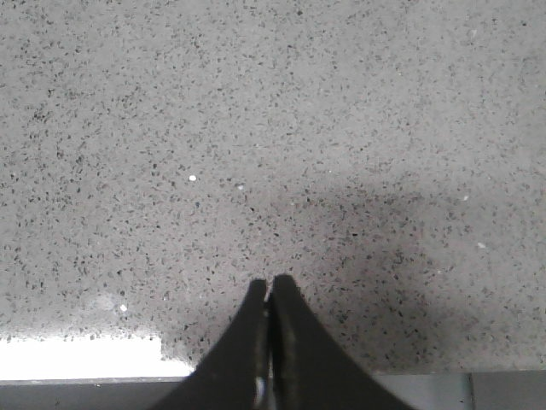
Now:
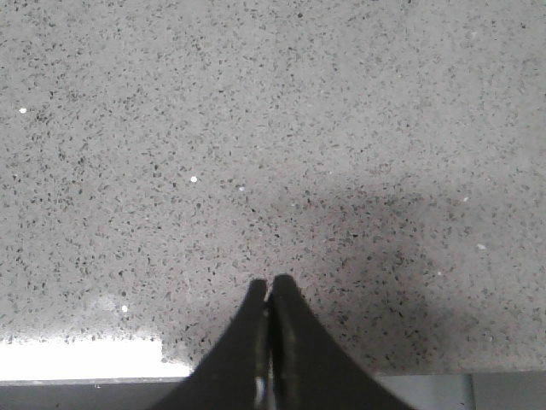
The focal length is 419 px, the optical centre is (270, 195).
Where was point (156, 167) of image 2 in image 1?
[155, 166]
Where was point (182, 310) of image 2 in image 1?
[181, 309]
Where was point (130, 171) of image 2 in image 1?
[128, 169]
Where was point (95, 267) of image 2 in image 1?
[93, 266]
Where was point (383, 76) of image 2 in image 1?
[383, 74]
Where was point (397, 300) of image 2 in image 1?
[396, 299]
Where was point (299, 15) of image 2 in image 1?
[299, 13]
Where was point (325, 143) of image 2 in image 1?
[325, 142]
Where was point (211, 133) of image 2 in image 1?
[210, 132]
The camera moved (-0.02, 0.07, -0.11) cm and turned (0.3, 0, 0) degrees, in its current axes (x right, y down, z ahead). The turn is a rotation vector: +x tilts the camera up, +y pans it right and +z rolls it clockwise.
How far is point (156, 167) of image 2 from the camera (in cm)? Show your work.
Same point in image 1: (155, 166)
Lens distortion: small
Corrected for the turn = (155, 166) rotated by (-0.3, 0, 0) degrees = (155, 168)
Shift in x = 155 - 156 = -1 px, too small to triangulate
Estimated depth ≈ 24.2 cm
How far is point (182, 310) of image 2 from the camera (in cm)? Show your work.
Same point in image 1: (181, 309)
Lens distortion: small
Corrected for the turn = (181, 309) rotated by (-0.3, 0, 0) degrees = (181, 311)
Shift in x = 181 - 182 = -1 px, too small to triangulate
Estimated depth ≈ 22.6 cm
